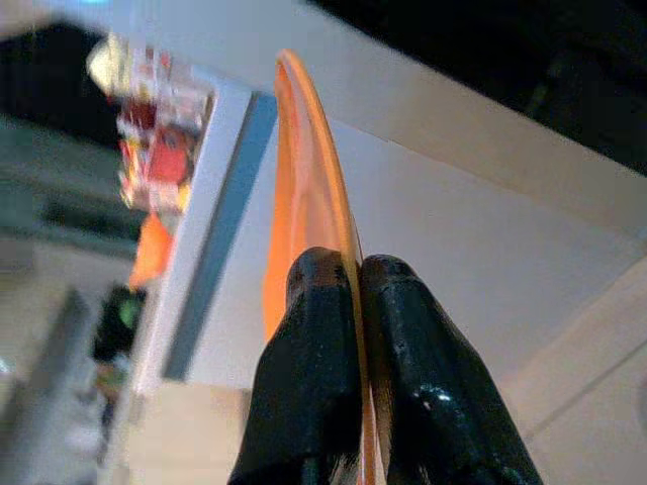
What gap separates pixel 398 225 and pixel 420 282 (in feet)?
1.804

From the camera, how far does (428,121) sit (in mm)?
523

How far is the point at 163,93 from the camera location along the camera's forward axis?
0.792 meters

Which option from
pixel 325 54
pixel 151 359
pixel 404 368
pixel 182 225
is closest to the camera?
pixel 404 368

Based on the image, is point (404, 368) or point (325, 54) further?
point (325, 54)

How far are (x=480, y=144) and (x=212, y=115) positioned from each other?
13.90 inches

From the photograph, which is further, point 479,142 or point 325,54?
point 479,142

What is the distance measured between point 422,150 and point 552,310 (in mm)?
520

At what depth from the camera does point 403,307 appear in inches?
2.74

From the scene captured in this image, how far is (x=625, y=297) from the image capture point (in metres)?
0.790

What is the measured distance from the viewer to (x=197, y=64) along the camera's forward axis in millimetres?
432

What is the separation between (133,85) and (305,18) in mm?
492

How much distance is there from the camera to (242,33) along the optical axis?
1.384ft

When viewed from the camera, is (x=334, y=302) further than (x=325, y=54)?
No

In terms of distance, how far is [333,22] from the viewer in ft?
1.417

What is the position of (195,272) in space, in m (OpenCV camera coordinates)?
(-0.187, 0.050, 0.600)

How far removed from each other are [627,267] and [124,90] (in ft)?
3.382

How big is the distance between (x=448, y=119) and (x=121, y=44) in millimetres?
584

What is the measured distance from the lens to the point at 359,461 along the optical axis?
0.066 metres

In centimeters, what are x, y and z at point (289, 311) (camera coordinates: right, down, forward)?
(-0.6, 1.3, 7.3)

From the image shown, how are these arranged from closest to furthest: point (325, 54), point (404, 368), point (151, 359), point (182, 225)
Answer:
point (404, 368), point (325, 54), point (182, 225), point (151, 359)

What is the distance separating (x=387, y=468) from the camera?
69 mm

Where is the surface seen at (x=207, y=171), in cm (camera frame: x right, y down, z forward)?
(-14.1, -8.2, 50.0)
